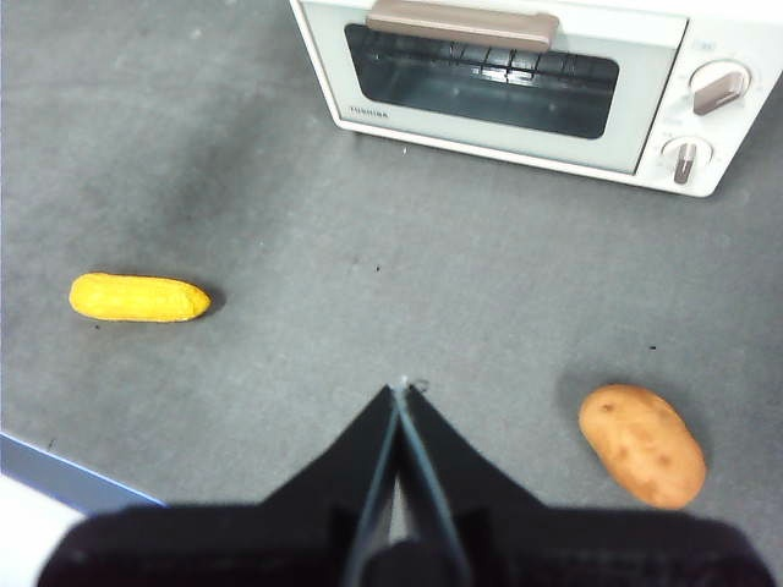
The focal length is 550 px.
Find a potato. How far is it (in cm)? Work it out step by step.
Pixel: (641, 443)
Edge pixels: (607, 471), (682, 418)
Span in pixels = √((682 - 607)² + (471 - 418)²) = 92 px
True span ≈ 6.3 cm
Distance = focal length · true span / span in pixels = 550 · 6.3 / 92 = 37.7 cm
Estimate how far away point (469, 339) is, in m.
0.482
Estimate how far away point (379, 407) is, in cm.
11.5
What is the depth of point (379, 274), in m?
0.522
